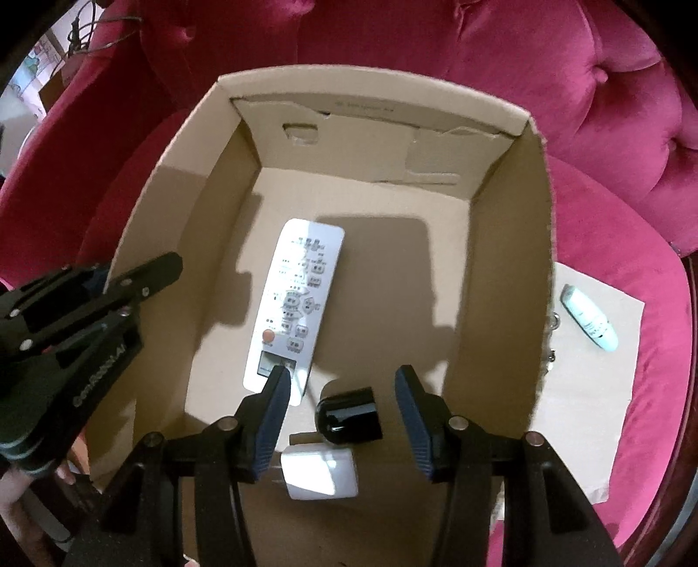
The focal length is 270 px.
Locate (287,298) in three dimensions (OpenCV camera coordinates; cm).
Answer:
(-4.1, -0.1, 18.6)

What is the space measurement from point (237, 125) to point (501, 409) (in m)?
0.254

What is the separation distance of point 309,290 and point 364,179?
0.384ft

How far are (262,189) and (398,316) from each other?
0.171m

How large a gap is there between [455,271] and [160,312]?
22.2 cm

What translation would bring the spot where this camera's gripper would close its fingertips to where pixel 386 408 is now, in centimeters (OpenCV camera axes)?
(3.0, 4.4, 5.7)

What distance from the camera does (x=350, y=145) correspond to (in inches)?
7.35

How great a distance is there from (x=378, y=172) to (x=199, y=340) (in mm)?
212

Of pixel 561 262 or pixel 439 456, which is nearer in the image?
pixel 439 456

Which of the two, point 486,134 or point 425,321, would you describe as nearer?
point 486,134

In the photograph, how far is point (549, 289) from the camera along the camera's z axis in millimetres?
87

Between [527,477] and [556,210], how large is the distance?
280 millimetres

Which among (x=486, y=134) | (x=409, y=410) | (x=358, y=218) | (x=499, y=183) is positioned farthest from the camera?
(x=358, y=218)

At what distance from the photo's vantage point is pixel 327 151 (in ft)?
0.656

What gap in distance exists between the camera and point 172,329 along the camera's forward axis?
167 millimetres

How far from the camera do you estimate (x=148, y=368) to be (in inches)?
5.63

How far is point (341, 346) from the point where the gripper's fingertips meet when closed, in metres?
0.069

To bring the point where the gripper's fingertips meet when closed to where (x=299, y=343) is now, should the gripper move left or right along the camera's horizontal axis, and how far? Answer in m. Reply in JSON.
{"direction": "left", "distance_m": 0.032}

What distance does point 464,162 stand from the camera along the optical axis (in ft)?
0.554

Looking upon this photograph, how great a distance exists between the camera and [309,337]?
182 millimetres

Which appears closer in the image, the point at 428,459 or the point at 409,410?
the point at 428,459

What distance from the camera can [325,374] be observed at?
0.195 metres

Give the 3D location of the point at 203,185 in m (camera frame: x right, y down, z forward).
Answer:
(-0.097, -0.080, 0.154)

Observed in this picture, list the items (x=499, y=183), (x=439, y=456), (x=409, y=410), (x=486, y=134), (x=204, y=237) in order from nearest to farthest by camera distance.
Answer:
(x=439, y=456), (x=409, y=410), (x=486, y=134), (x=499, y=183), (x=204, y=237)

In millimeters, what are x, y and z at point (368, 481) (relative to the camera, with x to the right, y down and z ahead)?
(18, 142, 175)

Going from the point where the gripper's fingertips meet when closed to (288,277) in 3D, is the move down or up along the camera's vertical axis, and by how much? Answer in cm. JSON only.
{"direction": "up", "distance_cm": 5.3}

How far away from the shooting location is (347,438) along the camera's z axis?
15.3 centimetres
